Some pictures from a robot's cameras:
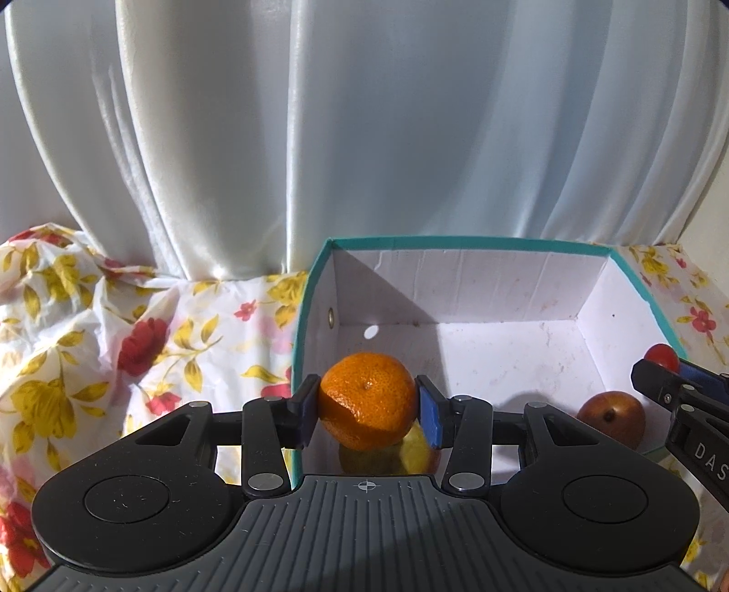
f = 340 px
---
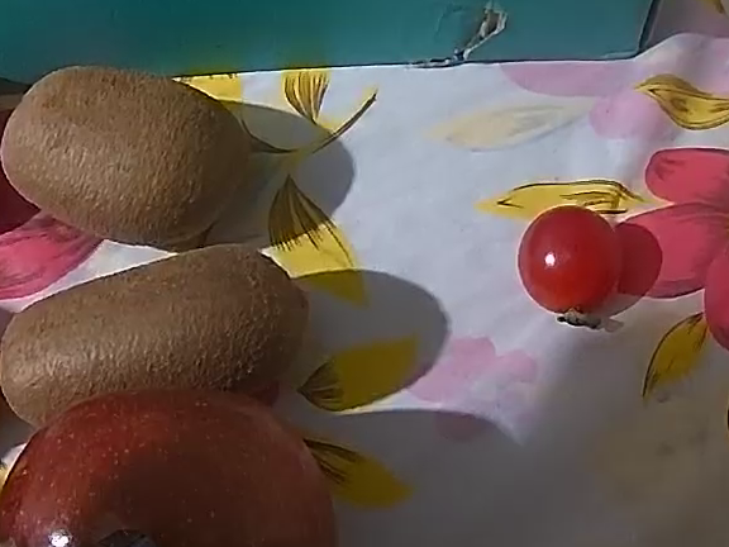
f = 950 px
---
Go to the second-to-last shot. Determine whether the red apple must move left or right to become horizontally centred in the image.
Left.
